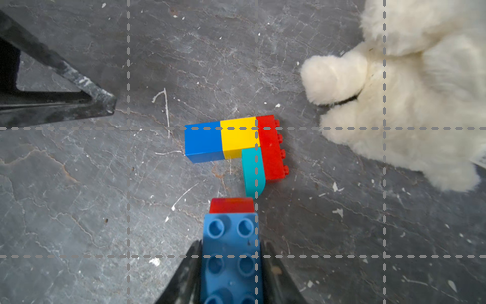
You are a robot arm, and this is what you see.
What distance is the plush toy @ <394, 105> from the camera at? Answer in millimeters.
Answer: 140 millimetres
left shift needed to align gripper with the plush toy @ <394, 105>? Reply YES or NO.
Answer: NO
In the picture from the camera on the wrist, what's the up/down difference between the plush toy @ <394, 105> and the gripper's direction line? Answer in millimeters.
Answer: 58 millimetres up
